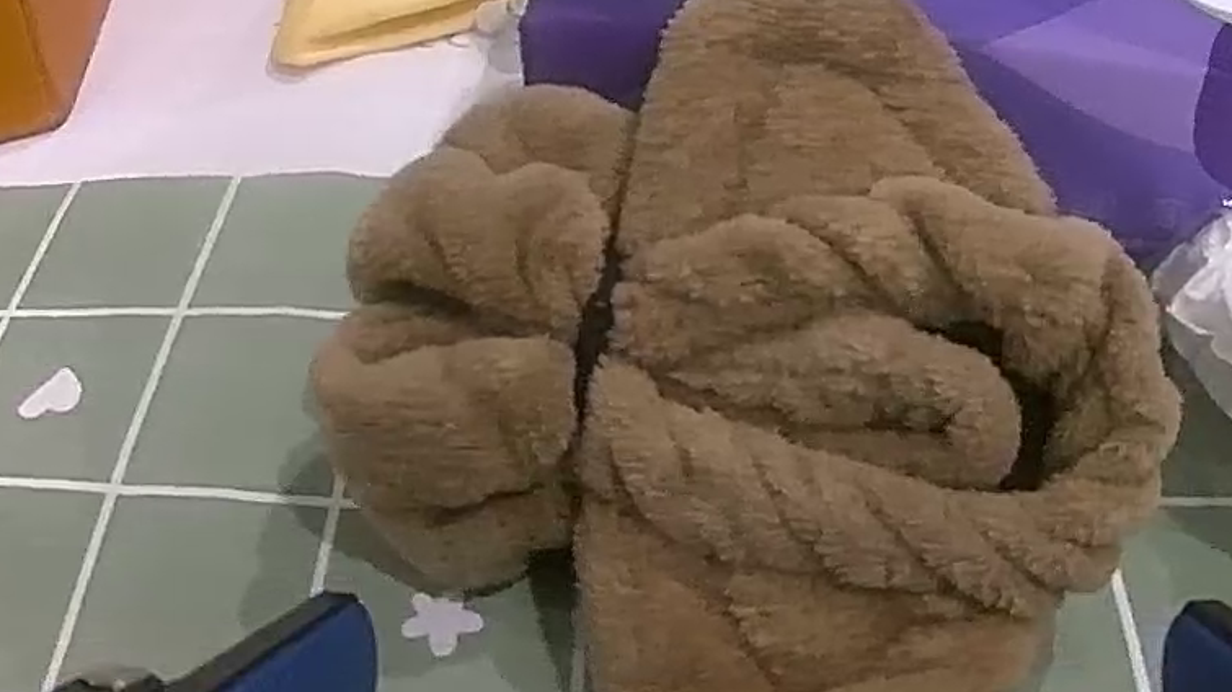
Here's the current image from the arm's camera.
### Can you measure the worktop at (56,456) to the purple box at (1053,31)? Tell me briefly.
Straight line: 22.0 cm.

### Looking at the picture, what's the actual width of the brown slippers? Tell me briefly.
Around 13.3 cm across.

### In terms of distance to the camera, which is greater: the brown slippers or the worktop? Tell me briefly.
the worktop

